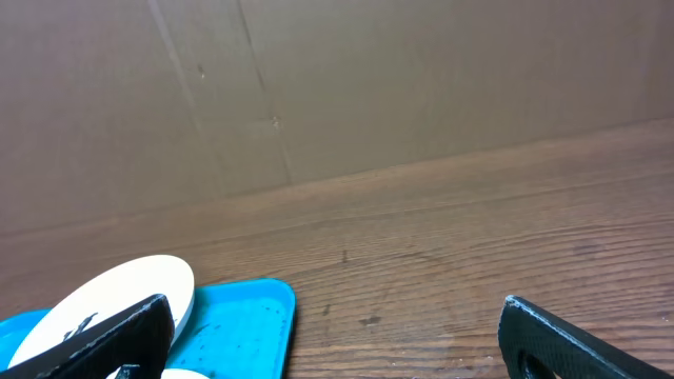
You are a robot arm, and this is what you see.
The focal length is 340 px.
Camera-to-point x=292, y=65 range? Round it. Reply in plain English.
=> Point x=292, y=65 lies at roughly 55 cm from the camera.
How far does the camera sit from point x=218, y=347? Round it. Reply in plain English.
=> Judging by eye, point x=218, y=347 is 33 cm from the camera.
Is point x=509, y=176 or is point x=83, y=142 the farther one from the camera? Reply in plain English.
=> Between point x=83, y=142 and point x=509, y=176, the one that lies farther from the camera is point x=83, y=142.
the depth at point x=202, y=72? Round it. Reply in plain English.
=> The picture puts point x=202, y=72 at a depth of 57 cm.
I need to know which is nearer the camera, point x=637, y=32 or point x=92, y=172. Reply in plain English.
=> The nearer to the camera, of point x=637, y=32 and point x=92, y=172, is point x=637, y=32.
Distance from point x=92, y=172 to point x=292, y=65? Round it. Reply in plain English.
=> Measured point to point, point x=292, y=65 and point x=92, y=172 are 46 cm apart.
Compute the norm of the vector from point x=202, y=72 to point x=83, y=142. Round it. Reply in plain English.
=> The distance from point x=202, y=72 to point x=83, y=142 is 29 cm.
